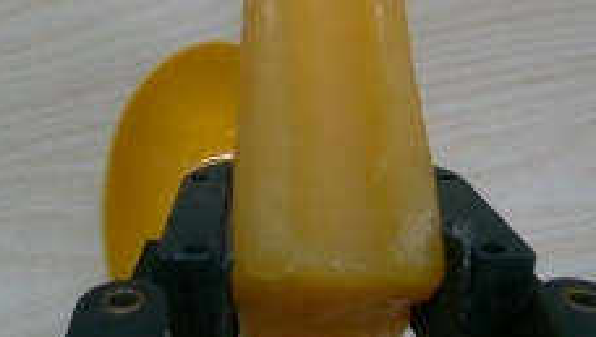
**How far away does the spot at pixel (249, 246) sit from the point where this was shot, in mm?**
Its depth is about 80 mm.

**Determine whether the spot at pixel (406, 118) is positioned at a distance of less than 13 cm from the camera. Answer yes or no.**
yes

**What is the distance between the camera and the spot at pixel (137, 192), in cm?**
Roughly 18.3 cm.

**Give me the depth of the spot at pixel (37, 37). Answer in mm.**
I'd estimate 253 mm.

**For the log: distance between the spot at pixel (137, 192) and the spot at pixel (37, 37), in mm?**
approx 118 mm

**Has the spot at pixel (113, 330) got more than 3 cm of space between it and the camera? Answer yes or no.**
yes

